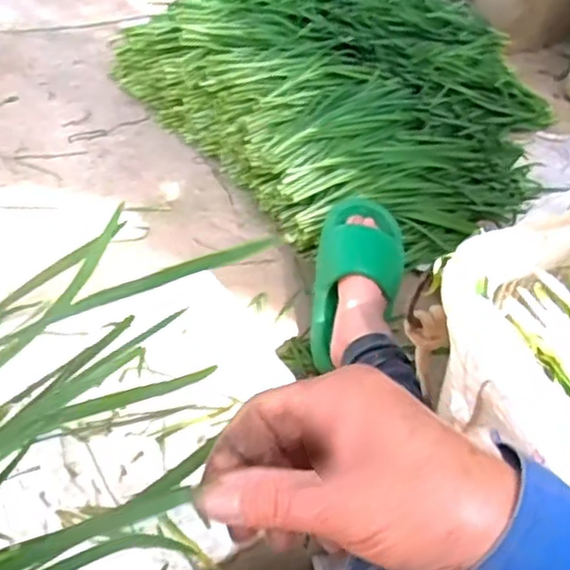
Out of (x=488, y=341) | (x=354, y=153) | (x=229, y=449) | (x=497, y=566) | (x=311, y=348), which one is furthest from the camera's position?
(x=354, y=153)

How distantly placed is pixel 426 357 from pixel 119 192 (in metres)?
0.690

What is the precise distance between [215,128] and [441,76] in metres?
0.381

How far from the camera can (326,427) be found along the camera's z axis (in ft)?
0.877

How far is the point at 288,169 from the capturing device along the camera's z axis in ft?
3.480

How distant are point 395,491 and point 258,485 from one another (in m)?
0.052

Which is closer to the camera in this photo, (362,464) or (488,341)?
(362,464)

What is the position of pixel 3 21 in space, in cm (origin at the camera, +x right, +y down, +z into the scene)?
(-59.1, -55.4, 149.5)

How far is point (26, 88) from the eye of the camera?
140.4 cm

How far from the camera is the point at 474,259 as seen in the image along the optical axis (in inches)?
24.29

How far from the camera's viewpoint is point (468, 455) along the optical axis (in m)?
0.258

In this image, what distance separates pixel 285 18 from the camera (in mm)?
1196

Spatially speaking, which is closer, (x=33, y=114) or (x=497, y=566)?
(x=497, y=566)

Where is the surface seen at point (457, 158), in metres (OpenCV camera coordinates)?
(0.282, -0.206, 1.149)

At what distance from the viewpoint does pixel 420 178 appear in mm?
1114

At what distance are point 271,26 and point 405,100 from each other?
0.260 m

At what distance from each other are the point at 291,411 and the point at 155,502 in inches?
3.20

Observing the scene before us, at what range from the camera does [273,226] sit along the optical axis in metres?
1.131

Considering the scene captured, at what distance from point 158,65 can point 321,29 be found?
1.021 feet

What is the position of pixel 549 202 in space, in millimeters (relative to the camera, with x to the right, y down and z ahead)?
(437, -137, 1158)

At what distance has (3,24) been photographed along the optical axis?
4.895 feet

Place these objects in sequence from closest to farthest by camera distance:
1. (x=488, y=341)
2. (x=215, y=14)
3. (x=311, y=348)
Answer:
(x=488, y=341), (x=311, y=348), (x=215, y=14)

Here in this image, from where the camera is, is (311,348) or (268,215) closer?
(311,348)
